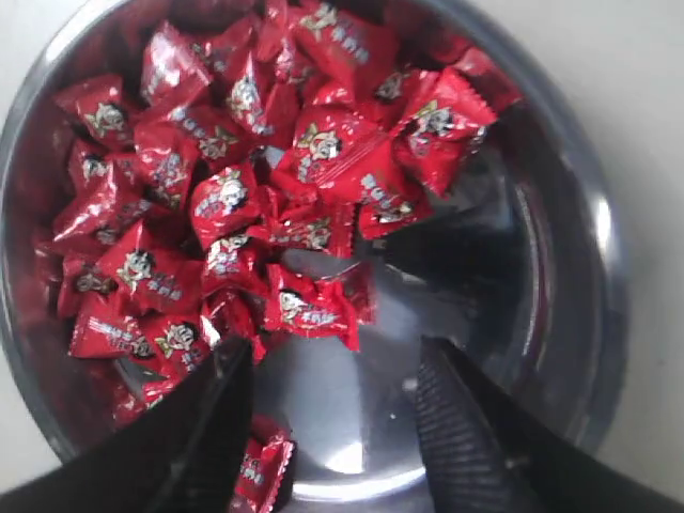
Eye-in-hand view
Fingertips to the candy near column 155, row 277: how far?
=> 0.105 meters.
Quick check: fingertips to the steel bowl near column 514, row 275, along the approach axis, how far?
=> 0.072 meters.
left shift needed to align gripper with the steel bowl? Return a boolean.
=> False
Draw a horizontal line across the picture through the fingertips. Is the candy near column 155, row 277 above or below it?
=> Above.
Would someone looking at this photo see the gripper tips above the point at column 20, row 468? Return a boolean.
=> True.
